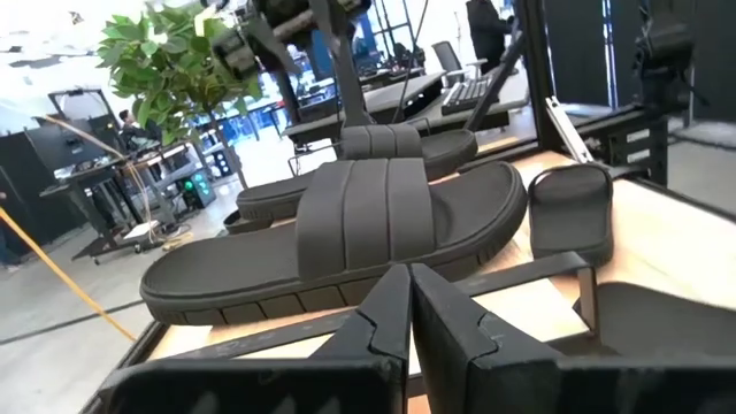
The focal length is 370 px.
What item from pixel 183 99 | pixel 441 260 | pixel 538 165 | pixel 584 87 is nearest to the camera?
pixel 441 260

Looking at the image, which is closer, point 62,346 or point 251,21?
point 251,21

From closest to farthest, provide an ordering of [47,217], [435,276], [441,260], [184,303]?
1. [435,276]
2. [441,260]
3. [184,303]
4. [47,217]

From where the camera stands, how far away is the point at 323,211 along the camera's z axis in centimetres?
19.8

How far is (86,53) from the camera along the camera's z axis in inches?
165.65

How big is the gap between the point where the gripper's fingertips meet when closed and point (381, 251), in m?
0.081

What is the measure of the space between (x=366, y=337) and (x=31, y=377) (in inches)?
127.16

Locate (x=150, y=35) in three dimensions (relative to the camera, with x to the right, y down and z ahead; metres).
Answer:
(-0.295, -0.235, 0.492)

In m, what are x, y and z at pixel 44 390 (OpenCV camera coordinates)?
(-1.879, 1.030, 2.124)

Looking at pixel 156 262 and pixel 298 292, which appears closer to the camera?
pixel 298 292

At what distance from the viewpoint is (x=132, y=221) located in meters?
3.957

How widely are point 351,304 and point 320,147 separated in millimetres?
1158

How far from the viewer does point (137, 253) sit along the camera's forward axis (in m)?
3.853

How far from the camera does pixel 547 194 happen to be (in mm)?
534

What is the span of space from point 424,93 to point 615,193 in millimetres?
918

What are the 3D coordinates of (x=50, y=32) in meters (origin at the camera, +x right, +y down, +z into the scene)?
(-3.495, -1.943, 4.020)

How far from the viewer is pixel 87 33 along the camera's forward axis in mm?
4158

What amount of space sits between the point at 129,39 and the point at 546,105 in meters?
0.705

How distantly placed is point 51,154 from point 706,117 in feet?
17.584

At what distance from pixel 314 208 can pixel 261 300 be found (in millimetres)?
63

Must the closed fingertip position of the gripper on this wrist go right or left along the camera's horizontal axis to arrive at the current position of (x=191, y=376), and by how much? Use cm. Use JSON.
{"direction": "left", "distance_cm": 2.7}

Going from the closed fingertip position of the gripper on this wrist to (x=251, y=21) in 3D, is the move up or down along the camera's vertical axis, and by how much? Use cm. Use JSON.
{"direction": "up", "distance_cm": 21.6}

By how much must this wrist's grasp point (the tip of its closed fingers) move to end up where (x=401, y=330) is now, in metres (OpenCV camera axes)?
(-0.005, 0.002, -0.044)

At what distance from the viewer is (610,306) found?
0.315m

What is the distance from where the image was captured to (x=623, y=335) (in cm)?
28.7

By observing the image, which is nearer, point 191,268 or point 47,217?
point 191,268

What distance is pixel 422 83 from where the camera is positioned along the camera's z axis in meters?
1.367
